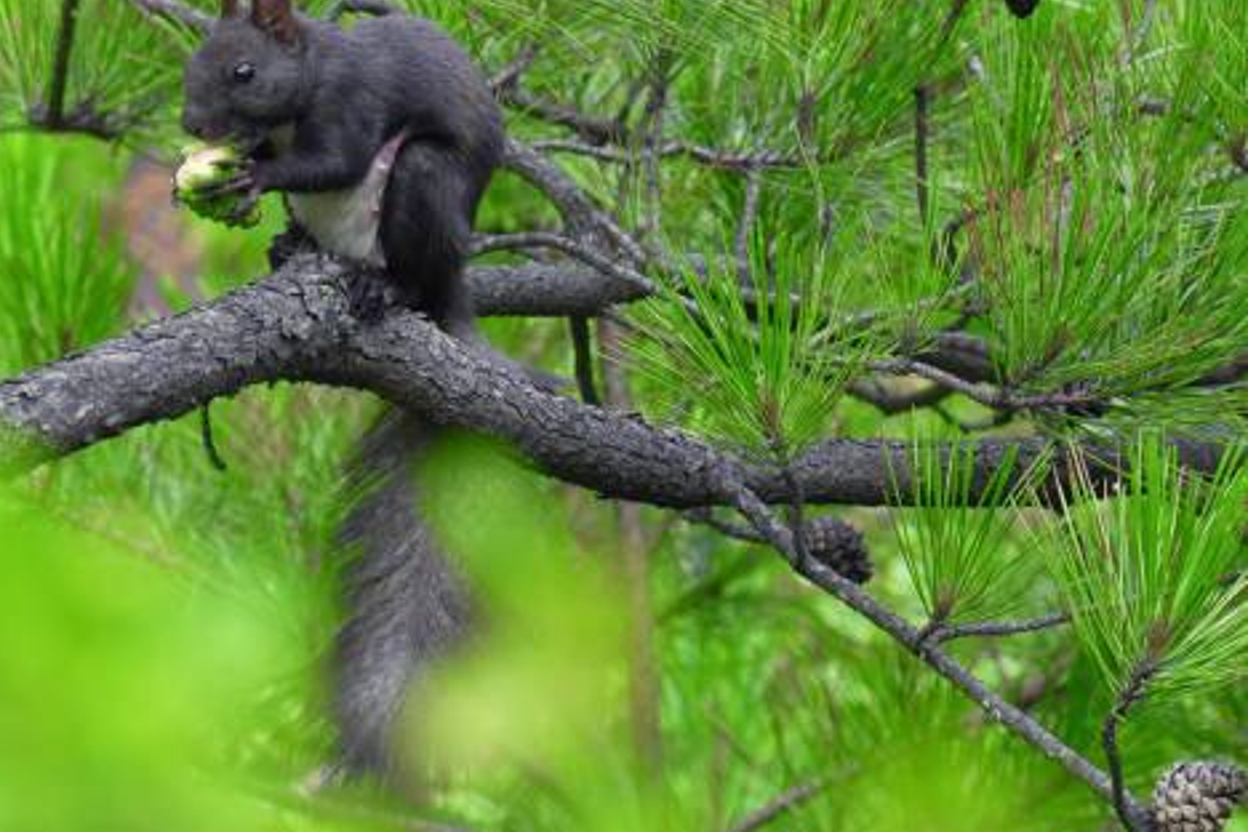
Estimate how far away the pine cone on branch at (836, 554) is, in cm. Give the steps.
Endpoints: (805, 522), (874, 573)
Actual size ≈ 3.6 cm
Size in the image = √((874 − 805)² + (573 − 522)²) = 86 px
Focal length ≈ 26400 px
Distance from the camera = focal length × actual size ÷ size in the image = 26400 × 3.6 ÷ 86 = 1105.1 cm
